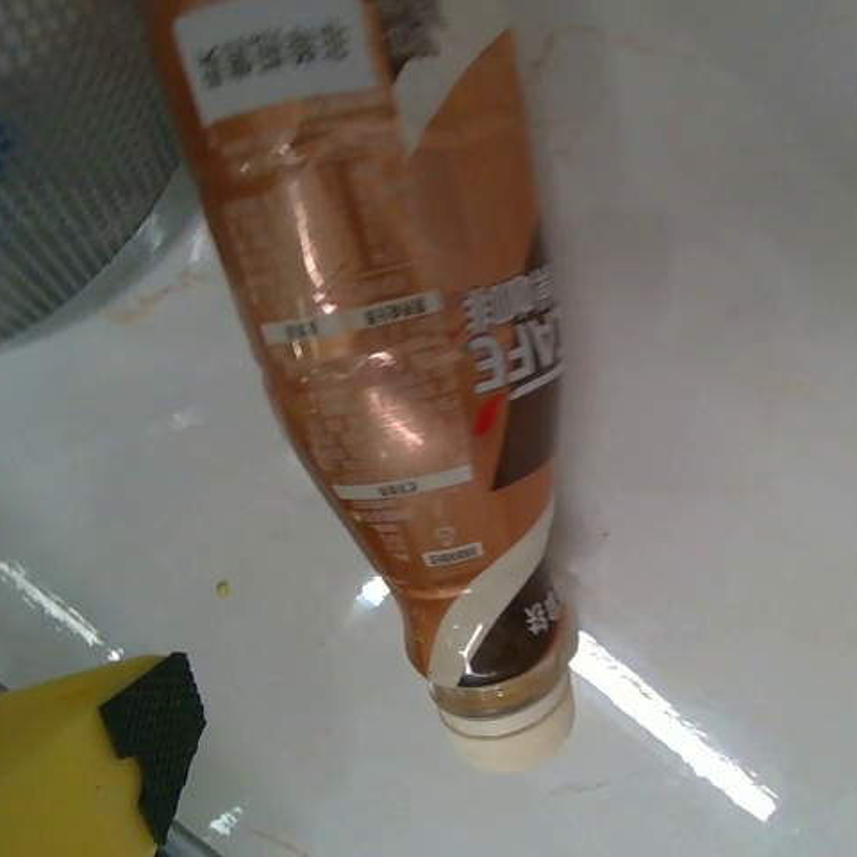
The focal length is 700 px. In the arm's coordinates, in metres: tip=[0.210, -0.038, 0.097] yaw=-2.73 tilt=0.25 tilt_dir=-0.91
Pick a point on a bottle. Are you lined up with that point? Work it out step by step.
Bottle: at (356, 134)
Where the gripper would land: (552, 542)
Error right in the image ≈ -0.027 m
Error up in the image ≈ 0.075 m
Image right, in the arm's axes = (cos(yaw), sin(yaw)) = (cos(-2.73), sin(-2.73)) = (-0.916, -0.400)
Image up, in the arm's axes = (-sin(yaw), cos(yaw)) = (0.400, -0.916)
Move = error right × image right + error up × image up = -0.027 × (-0.916, -0.400) + 0.075 × (0.400, -0.916) = (0.055, -0.058) m
New position = tip + move = (0.210, -0.038) + (0.055, -0.058) = (0.265, -0.096) m
Length of the move = √(0.055² + (-0.058)²) = 0.080 m
Lined up (within 0.02 m)? 0.080 ≥ 0.02, so no
